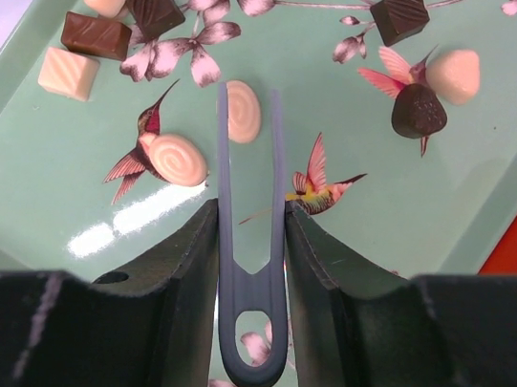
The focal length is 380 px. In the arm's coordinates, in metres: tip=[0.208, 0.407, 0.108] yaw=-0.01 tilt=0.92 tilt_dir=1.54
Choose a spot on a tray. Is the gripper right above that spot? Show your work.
Tray: at (31, 152)
Where the gripper would land: (249, 195)
Error right in the picture ≈ -0.133 m
Error up in the picture ≈ 0.027 m
Picture right, in the arm's axes = (cos(yaw), sin(yaw)) = (cos(-0.01), sin(-0.01)) = (1.000, -0.010)
Picture up, in the arm's axes = (-sin(yaw), cos(yaw)) = (0.010, 1.000)
Move = error right * picture right + error up * picture up = -0.133 * (1.000, -0.010) + 0.027 * (0.010, 1.000) = (-0.133, 0.028) m
New position = tip + move = (0.208, 0.407) + (-0.133, 0.028) = (0.075, 0.435) m
Distance to move = sqrt((-0.133)^2 + 0.028^2) = 0.136 m
Lined up (within 0.02 m)? 0.136 >= 0.02, so no
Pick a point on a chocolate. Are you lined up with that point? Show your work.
Chocolate: at (401, 14)
Where the gripper would land: (249, 195)
Error right in the picture ≈ 0.089 m
Error up in the picture ≈ 0.105 m
Picture right, in the arm's axes = (cos(yaw), sin(yaw)) = (cos(-0.01), sin(-0.01)) = (1.000, -0.010)
Picture up, in the arm's axes = (-sin(yaw), cos(yaw)) = (0.010, 1.000)
Move = error right * picture right + error up * picture up = 0.089 * (1.000, -0.010) + 0.105 * (0.010, 1.000) = (0.090, 0.104) m
New position = tip + move = (0.208, 0.407) + (0.090, 0.104) = (0.298, 0.511) m
Distance to move = sqrt(0.090^2 + 0.104^2) = 0.138 m
Lined up (within 0.02 m)? 0.138 >= 0.02, so no
